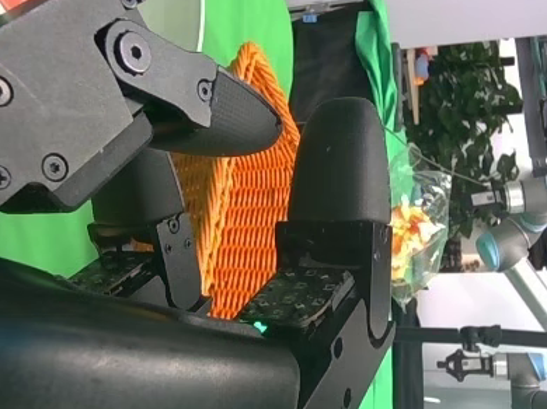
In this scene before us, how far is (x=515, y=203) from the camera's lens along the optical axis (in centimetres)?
117.7

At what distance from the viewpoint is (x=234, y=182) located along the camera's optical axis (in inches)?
21.99

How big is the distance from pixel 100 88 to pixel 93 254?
27.9 cm

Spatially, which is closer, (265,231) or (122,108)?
(122,108)

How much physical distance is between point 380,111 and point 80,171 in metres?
1.098

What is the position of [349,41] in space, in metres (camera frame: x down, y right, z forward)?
(-0.363, 0.171, 1.225)

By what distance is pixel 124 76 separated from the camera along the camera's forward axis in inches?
4.31

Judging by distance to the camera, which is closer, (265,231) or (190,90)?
(190,90)

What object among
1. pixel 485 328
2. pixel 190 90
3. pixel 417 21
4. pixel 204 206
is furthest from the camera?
pixel 417 21

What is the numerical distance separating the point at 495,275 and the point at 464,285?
113mm

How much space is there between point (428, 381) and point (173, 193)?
1530mm

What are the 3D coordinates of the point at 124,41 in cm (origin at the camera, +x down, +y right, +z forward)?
(-3.2, -2.9, 10.9)

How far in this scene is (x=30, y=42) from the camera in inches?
3.77

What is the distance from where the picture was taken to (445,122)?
4.328 meters

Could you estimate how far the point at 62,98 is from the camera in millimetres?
99

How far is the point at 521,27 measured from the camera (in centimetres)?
271.2

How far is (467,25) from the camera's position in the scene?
2.758m

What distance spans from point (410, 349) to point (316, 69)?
2.198 feet

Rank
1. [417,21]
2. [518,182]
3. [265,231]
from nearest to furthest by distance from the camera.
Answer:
[265,231] < [518,182] < [417,21]

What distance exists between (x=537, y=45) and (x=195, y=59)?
5763 mm

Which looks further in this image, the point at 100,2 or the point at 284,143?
the point at 284,143

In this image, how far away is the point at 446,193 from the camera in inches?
43.61

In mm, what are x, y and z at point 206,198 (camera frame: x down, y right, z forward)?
(-4, -44, 371)
